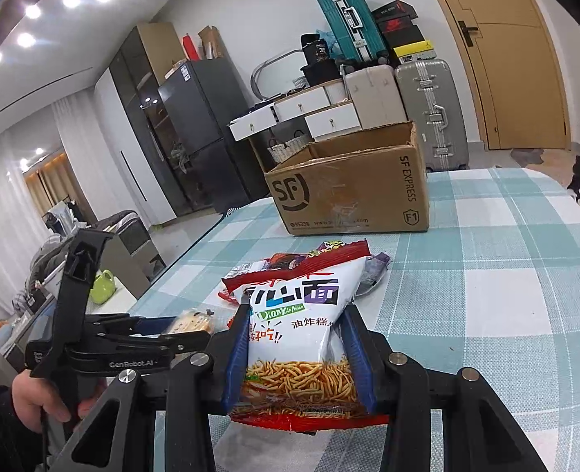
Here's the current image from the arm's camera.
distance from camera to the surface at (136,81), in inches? approx. 89 in
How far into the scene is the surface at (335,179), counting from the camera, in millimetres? approx. 316 mm
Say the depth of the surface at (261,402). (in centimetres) approx. 9 cm
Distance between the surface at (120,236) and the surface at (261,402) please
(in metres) approx. 2.08 m
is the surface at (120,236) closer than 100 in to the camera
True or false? true
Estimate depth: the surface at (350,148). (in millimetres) approx. 444 mm
